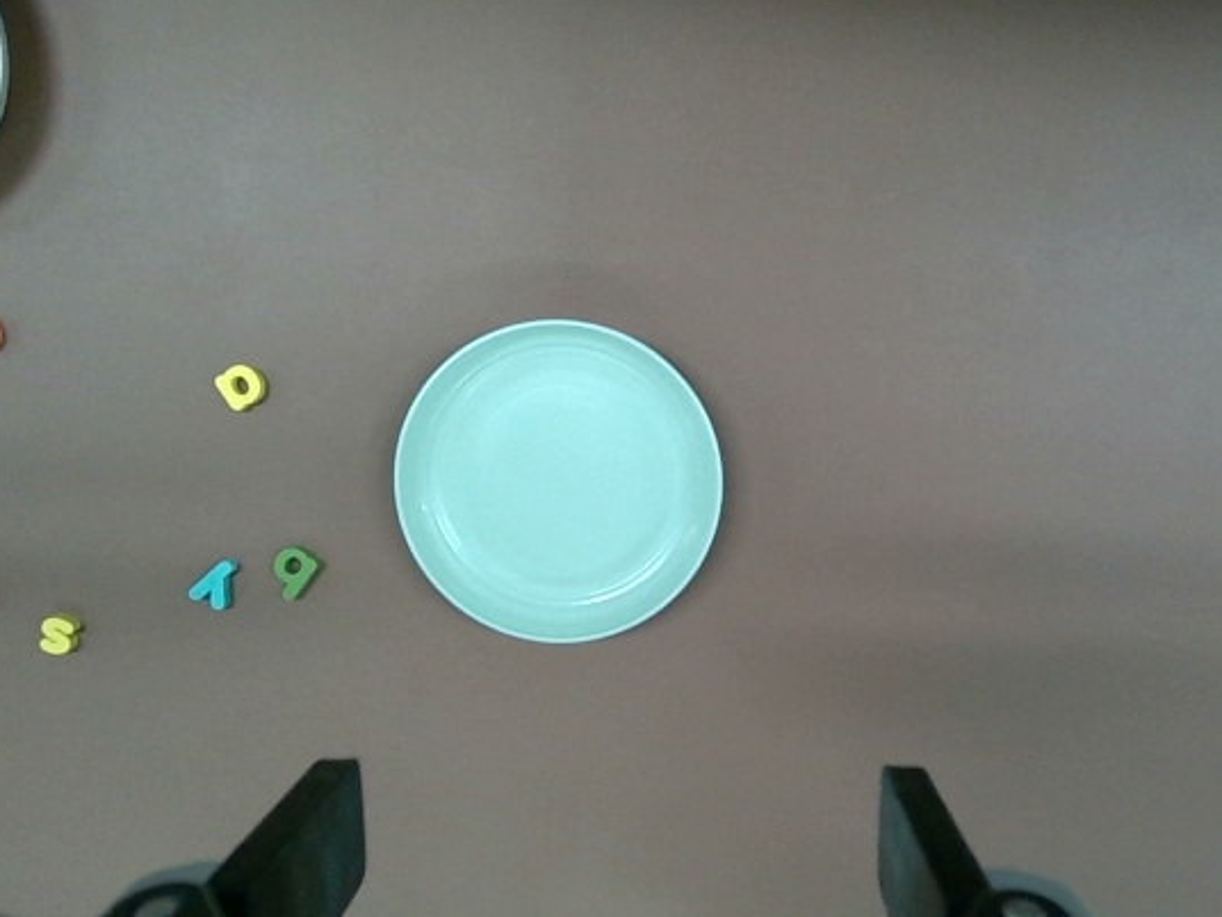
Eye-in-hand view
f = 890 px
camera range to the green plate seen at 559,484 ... 55.7 centimetres
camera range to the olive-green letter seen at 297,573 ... 56.4 centimetres
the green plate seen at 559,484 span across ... 19.9 centimetres
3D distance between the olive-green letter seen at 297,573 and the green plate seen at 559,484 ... 17.9 centimetres
